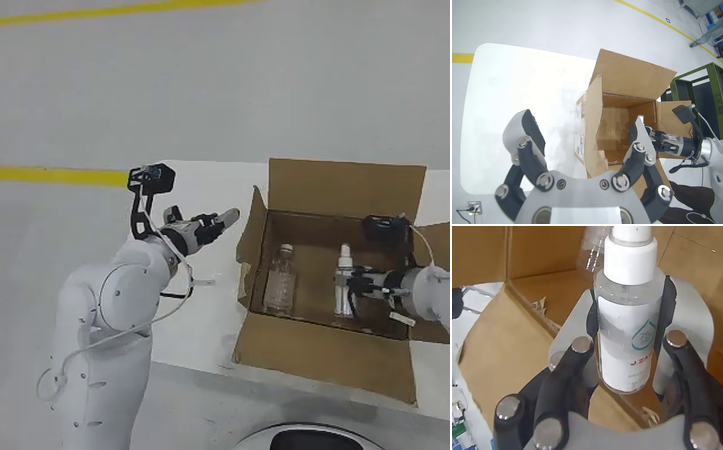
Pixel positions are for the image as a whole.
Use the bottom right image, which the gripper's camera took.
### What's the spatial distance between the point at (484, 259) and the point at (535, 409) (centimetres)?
22.2 cm

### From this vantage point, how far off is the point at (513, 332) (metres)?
0.249 m

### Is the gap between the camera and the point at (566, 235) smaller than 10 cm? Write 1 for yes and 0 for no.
0

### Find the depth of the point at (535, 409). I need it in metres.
0.075 m

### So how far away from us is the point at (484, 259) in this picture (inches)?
9.5 in

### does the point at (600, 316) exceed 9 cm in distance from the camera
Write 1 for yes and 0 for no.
1

